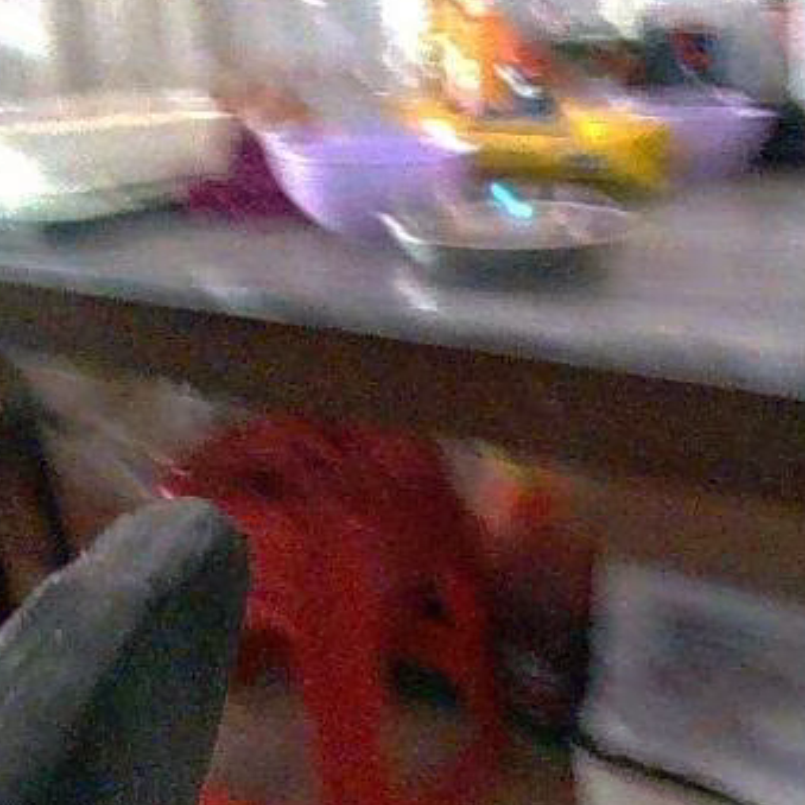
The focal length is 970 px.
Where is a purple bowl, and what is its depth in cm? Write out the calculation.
Pixel: (343, 176)
Edge pixels: (280, 185), (463, 180)
Size in pixels = √((463 − 280)² + (185 − 180)²) = 183 px
Real size ≈ 12.8 cm
Distance from the camera = focal length × real size ÷ size in pixels = 970 × 12.8 ÷ 183 = 67.8 cm
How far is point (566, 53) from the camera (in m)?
0.963
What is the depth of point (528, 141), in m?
0.810
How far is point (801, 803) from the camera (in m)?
0.818
